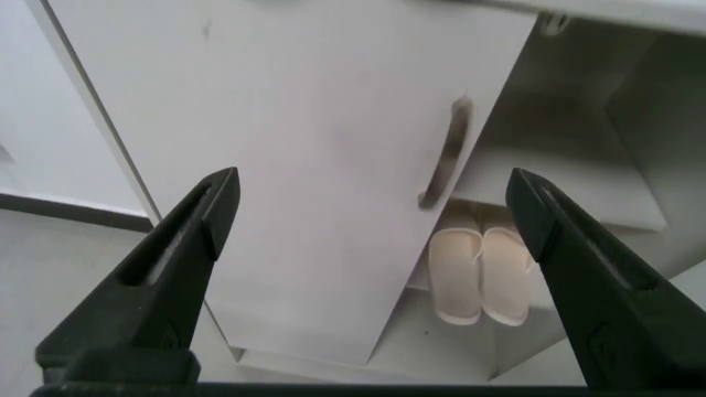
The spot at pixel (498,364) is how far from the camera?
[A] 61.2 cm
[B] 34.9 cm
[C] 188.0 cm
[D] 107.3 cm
[A]
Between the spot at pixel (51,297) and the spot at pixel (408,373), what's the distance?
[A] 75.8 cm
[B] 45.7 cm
[A]
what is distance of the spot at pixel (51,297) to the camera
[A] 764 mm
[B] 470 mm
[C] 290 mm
[A]
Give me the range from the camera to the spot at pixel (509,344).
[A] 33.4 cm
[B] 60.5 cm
[B]
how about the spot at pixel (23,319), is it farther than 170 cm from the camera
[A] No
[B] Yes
[A]
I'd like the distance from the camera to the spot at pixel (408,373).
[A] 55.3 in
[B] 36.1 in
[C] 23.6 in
[C]
